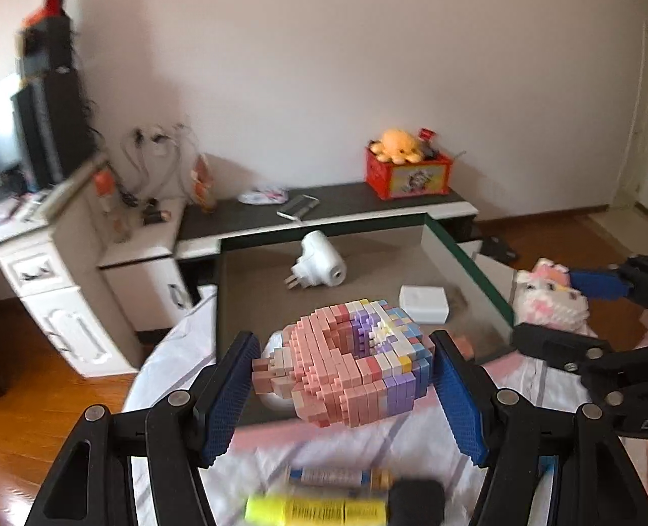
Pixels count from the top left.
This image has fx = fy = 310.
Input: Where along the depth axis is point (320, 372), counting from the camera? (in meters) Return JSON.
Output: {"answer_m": 0.089}
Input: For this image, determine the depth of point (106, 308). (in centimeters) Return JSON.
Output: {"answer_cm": 87.9}
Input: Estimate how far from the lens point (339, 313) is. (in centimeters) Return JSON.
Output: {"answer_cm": 12.0}
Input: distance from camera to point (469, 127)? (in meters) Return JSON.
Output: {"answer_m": 1.322}
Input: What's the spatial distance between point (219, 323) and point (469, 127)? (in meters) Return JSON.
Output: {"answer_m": 1.515}
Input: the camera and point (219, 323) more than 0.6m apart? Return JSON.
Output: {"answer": false}
